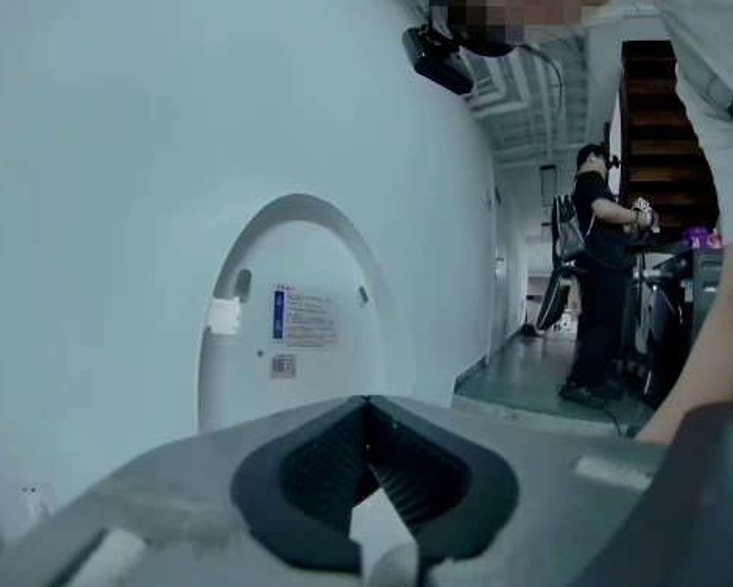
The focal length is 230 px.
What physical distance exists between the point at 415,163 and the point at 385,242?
43.1 centimetres

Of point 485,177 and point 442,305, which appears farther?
point 485,177

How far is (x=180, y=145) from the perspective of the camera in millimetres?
276

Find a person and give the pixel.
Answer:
[601, 278]

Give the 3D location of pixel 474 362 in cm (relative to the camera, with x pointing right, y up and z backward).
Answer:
(81.1, -52.9, -167.0)

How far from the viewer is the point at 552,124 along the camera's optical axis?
1.672 m

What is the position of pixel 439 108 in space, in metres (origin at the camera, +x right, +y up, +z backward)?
(0.429, 1.059, -1.099)

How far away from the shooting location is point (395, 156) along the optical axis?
0.754 meters

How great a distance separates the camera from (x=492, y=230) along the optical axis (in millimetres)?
2093

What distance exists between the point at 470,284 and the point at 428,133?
94.6 cm

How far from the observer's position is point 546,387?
1355 millimetres

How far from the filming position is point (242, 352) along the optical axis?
312mm

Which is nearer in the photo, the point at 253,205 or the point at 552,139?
the point at 253,205

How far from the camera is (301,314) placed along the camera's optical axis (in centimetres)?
40.2

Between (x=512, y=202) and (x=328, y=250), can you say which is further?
(x=512, y=202)

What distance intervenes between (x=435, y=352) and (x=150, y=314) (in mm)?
1037

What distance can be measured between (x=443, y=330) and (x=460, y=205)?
76.9 centimetres

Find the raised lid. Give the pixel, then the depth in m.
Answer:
[298, 314], 0.397 m

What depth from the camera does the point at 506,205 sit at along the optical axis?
2.860 metres
